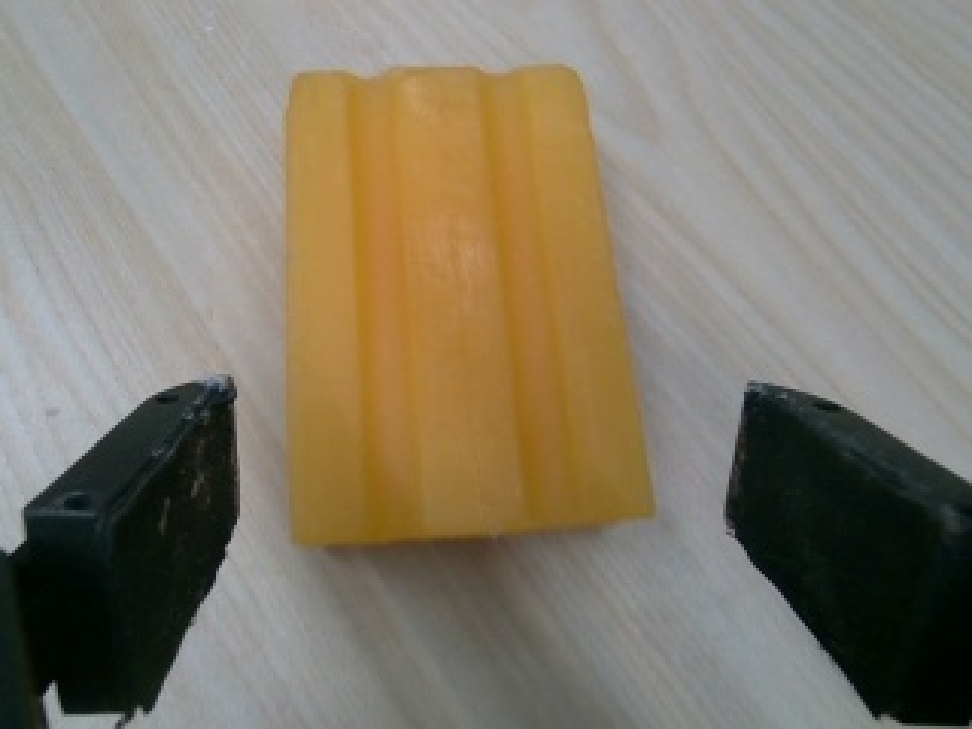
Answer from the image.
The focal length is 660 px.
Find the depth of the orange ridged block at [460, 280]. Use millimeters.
140 mm or so.
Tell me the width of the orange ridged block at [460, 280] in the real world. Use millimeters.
Probably around 70 mm.
